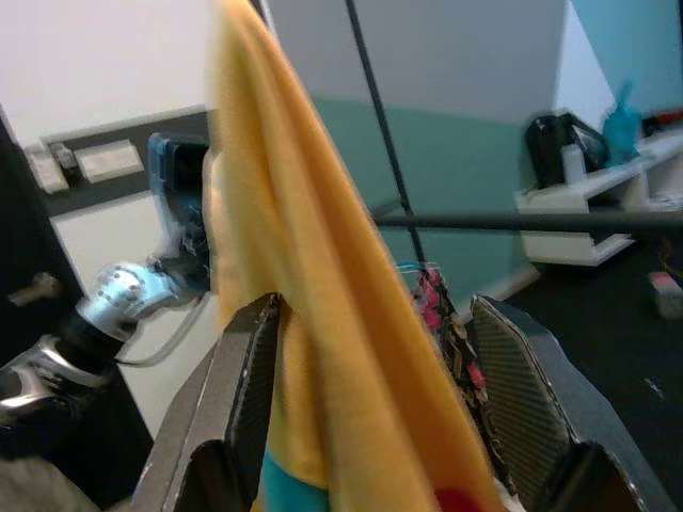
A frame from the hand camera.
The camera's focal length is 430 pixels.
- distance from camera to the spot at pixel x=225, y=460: 6.6 cm
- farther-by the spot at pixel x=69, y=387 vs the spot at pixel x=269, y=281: 29.8 cm
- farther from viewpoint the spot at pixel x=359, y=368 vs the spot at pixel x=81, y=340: The spot at pixel x=81, y=340
